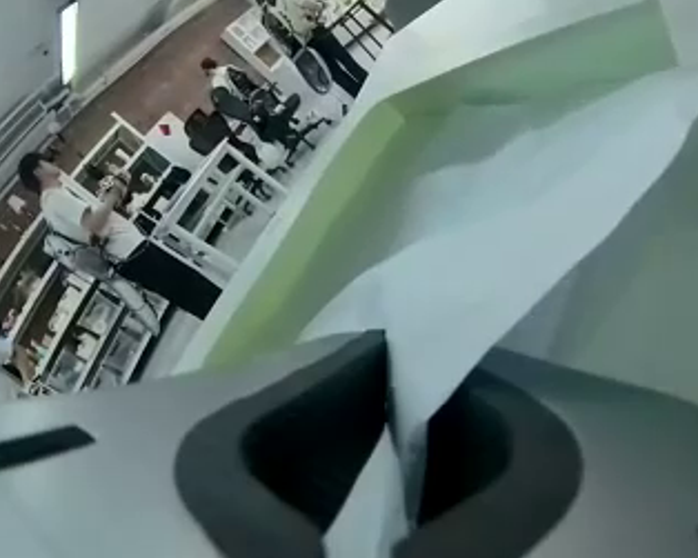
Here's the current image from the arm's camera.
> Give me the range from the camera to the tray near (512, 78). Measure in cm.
14.7 cm.
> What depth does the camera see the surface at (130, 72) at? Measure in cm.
369.4 cm.
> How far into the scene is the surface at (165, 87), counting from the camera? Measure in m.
3.941 m.
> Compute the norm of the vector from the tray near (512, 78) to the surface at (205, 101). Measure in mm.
5178 mm.
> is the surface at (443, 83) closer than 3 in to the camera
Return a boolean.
False
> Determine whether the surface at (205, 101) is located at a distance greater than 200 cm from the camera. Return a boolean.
True
